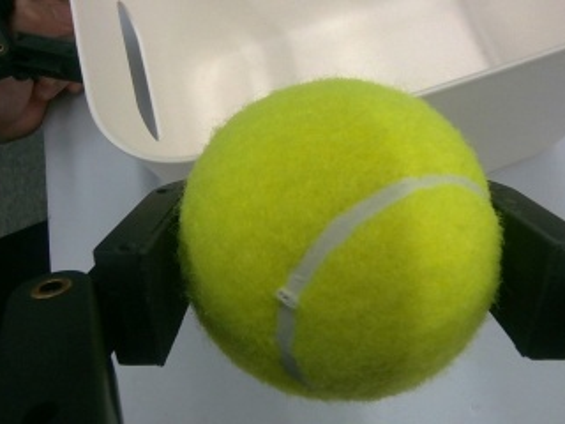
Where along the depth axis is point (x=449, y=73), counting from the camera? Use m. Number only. 0.287
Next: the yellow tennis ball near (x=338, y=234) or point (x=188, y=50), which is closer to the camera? yellow tennis ball near (x=338, y=234)
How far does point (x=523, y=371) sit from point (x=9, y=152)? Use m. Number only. 1.483
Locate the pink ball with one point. pink ball not visible
